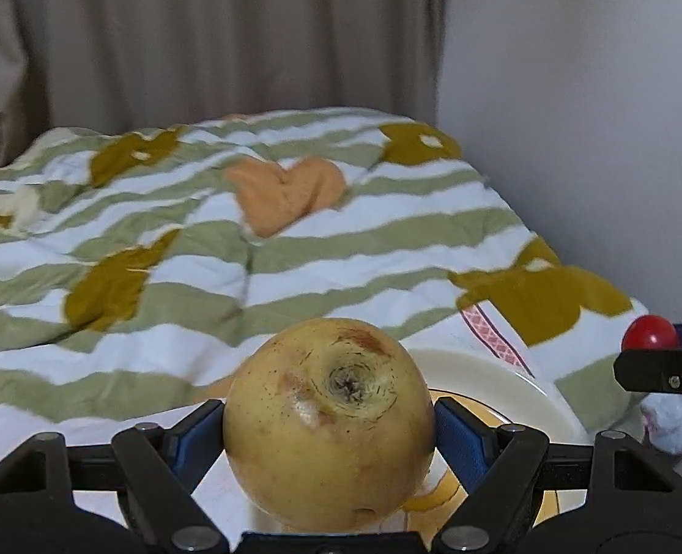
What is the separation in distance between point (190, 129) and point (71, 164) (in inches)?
11.81

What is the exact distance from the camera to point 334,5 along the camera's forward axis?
1131 mm

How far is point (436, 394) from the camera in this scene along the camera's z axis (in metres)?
0.291

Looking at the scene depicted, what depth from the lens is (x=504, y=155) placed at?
39.96 inches

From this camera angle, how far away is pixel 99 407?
44.5cm

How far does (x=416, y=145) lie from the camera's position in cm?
97.1

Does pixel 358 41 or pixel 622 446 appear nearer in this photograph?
pixel 622 446

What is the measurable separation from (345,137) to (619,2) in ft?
2.126

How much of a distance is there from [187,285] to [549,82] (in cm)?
78.3

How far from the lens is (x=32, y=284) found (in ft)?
2.011

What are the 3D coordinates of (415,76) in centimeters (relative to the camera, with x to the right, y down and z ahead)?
(21.5, -58.4, 122.4)

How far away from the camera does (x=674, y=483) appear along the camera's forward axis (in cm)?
6.5

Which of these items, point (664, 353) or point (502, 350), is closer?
point (664, 353)

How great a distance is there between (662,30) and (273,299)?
755 mm

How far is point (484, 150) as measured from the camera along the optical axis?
3.563 ft

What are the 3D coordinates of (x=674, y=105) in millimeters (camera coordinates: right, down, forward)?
(525, -279, 540)

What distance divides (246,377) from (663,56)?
77.5cm

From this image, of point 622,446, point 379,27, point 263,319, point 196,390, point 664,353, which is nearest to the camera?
point 622,446

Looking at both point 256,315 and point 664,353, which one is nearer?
point 664,353

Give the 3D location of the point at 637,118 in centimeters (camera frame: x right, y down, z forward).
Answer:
(50.2, -27.6, 62.3)

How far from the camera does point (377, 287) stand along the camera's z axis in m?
0.635

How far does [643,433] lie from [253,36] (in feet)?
4.125

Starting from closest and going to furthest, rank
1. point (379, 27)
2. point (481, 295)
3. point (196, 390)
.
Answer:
1. point (196, 390)
2. point (481, 295)
3. point (379, 27)
